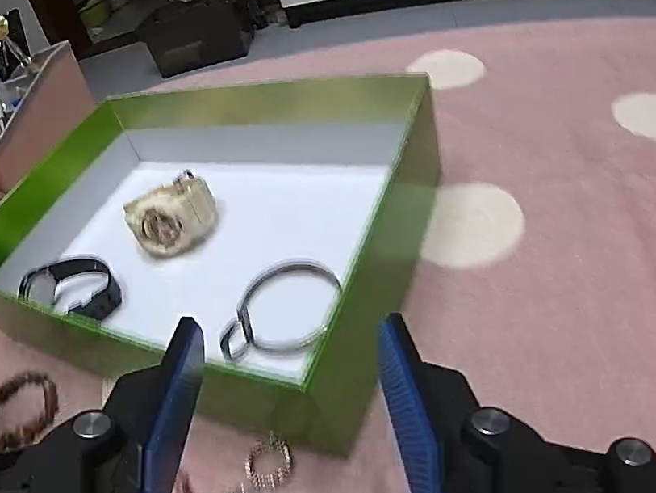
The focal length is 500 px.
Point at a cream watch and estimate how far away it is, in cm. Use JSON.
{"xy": [169, 219], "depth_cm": 31.9}
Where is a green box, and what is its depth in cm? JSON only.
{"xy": [321, 405], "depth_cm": 16.3}
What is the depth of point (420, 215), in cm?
26.8
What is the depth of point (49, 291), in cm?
31.9
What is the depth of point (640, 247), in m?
0.227
